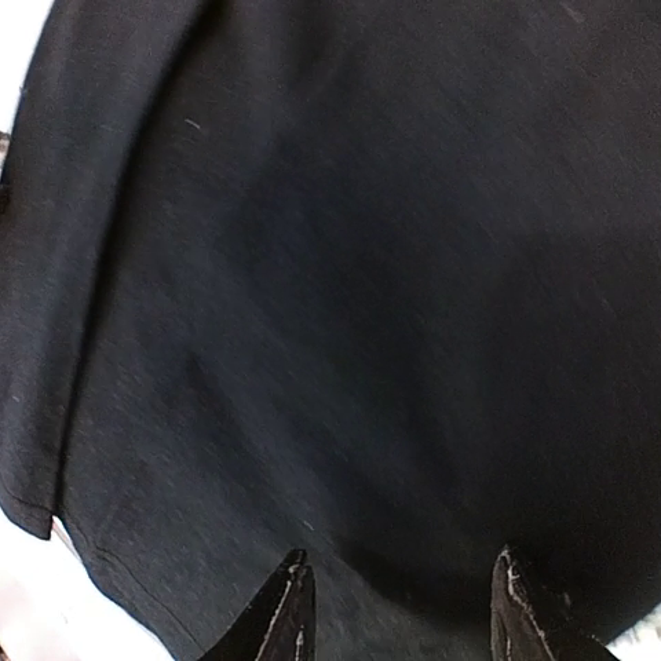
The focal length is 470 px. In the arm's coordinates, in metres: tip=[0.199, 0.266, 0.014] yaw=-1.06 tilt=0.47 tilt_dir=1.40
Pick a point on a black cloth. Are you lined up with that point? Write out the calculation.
Black cloth: at (398, 289)
Where the gripper would land: (414, 549)
Offset right in the picture ≈ -0.003 m
Offset up in the picture ≈ 0.059 m
Picture right, in the arm's axes = (cos(yaw), sin(yaw)) = (cos(-1.06), sin(-1.06)) = (0.489, -0.872)
Picture up, in the arm's axes = (-sin(yaw), cos(yaw)) = (0.872, 0.489)
Move = offset right × picture right + offset up × picture up = -0.003 × (0.489, -0.872) + 0.059 × (0.872, 0.489) = (0.050, 0.031) m
Goal = tip + move = (0.199, 0.266) + (0.050, 0.031) = (0.249, 0.297) m
Distance to move = √(0.050² + 0.031²) = 0.059 m
Lined up (within 0.02 m)? 0.059 ≥ 0.02, so no
